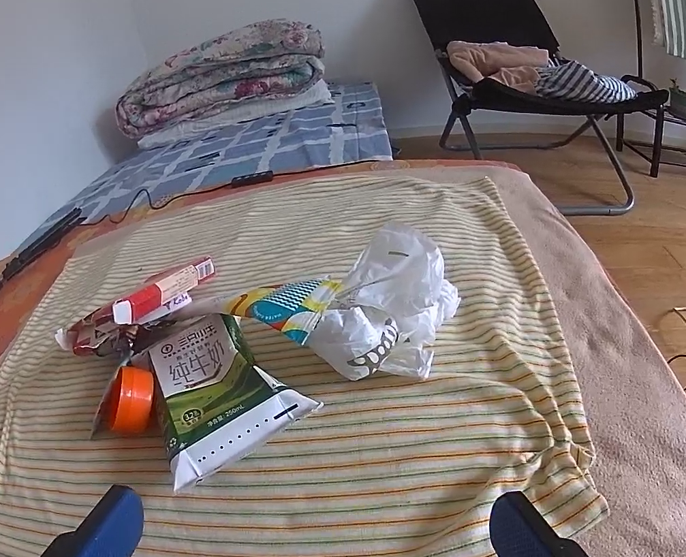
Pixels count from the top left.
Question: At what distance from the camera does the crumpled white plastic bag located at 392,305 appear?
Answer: approximately 26.0cm

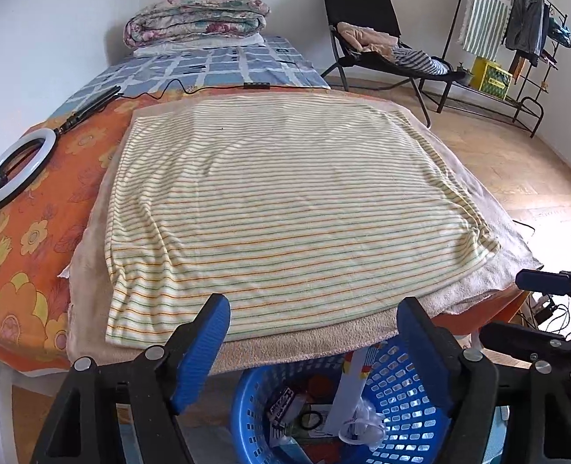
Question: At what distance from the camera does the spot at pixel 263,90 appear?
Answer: approximately 61.3cm

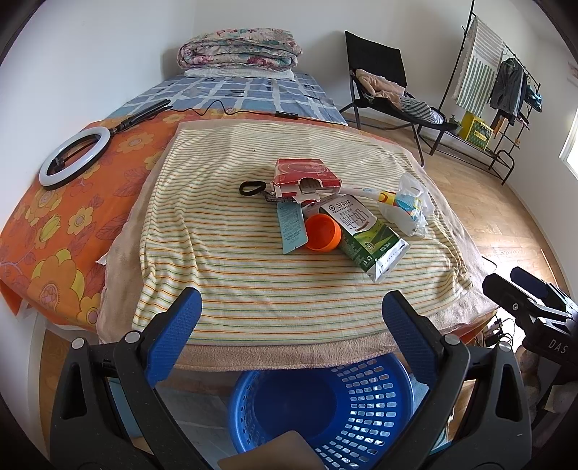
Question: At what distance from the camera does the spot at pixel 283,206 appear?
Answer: approximately 31.9cm

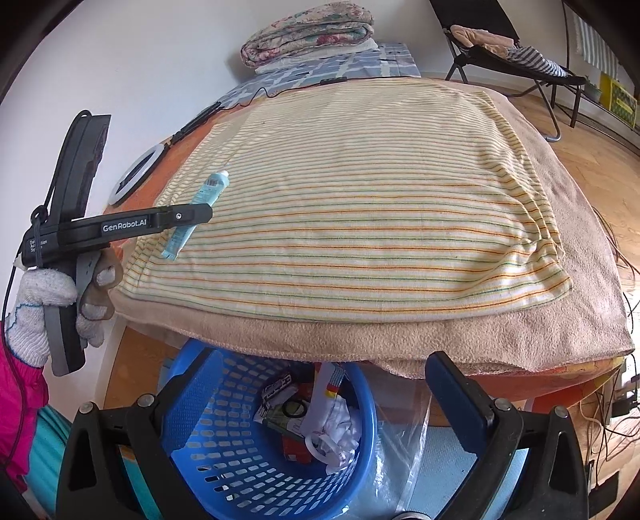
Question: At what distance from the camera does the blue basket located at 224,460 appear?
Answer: approximately 25.3cm

